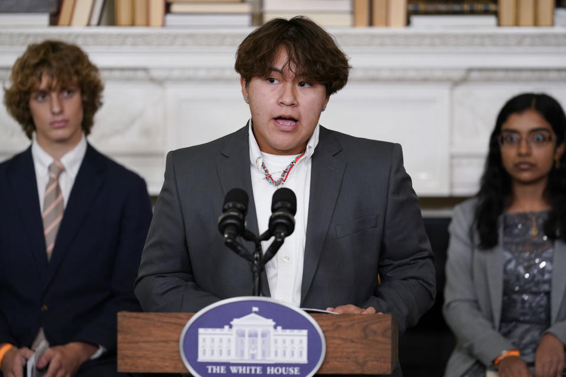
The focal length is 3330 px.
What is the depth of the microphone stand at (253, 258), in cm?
601.7
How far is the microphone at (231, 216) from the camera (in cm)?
599.4
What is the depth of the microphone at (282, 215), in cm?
599.7
